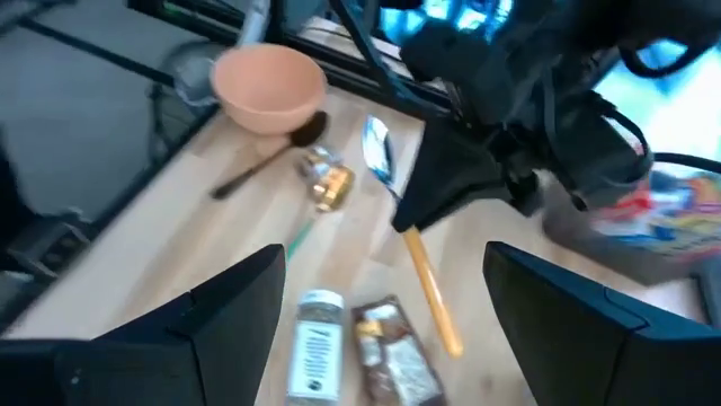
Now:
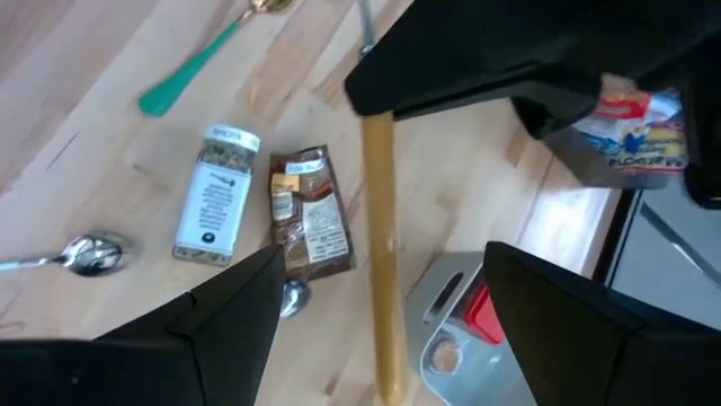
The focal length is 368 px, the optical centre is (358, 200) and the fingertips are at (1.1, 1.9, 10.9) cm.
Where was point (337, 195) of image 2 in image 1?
[414, 337]
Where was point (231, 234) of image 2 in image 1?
[334, 379]
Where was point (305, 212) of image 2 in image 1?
[391, 356]
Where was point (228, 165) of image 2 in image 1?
[320, 320]
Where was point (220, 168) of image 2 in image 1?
[315, 323]
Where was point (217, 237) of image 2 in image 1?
[323, 384]
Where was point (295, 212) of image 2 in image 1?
[382, 358]
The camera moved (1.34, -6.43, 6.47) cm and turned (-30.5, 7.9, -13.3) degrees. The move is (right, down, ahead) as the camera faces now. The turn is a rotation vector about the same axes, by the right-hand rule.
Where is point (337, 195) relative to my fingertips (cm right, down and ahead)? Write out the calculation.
In image 1: (414, 337)
Lens distortion: small
Corrected for the turn = (414, 337) rotated by (30.5, -7.9, 13.3) degrees = (352, 139)
Shift in y = 139 - 195 = -56 px
Pixels from centre = 139 - 200 = -61 px
Depth = (focal length * move down - pixels from centre * move ahead) / shift = (368 * (-6.43) - (-61) * 6.47) / (-56) = (-2366.24 - (-394.67)) / (-56) = -1971.57 / (-56) = 35.2 cm
Right of the camera = (x - centre x) * depth / focal length = (337 - 358) * 35.2 / 368 = -2.0 cm
Down from the camera = (y - centre y) * depth / focal length = (195 - 200) * 35.2 / 368 = -0.5 cm
From the fingertips = (right, down, depth) - fingertips = (-2.0, -0.5, 35.2) - (1.1, 1.9, 10.9) = (-3.1, -2.4, 24.3) cm
Between the fingers? no
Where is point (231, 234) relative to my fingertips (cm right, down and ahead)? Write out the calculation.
In image 1: (334, 379)
Lens distortion: small
Corrected for the turn = (334, 379) rotated by (30.5, -7.9, 13.3) degrees = (270, 158)
Shift in y = 158 - 234 = -76 px
Pixels from centre = 158 - 200 = -42 px
Depth = (focal length * move down - pixels from centre * move ahead) / shift = (368 * (-6.43) - (-42) * 6.47) / (-76) = (-2366.24 - (-271.74)) / (-76) = -2094.5 / (-76) = 27.6 cm
Right of the camera = (x - centre x) * depth / focal length = (231 - 358) * 27.6 / 368 = -9.5 cm
Down from the camera = (y - centre y) * depth / focal length = (234 - 200) * 27.6 / 368 = 2.6 cm
From the fingertips = (right, down, depth) - fingertips = (-9.5, 2.6, 27.6) - (1.1, 1.9, 10.9) = (-10.6, 0.7, 16.7) cm
Between the fingers? no
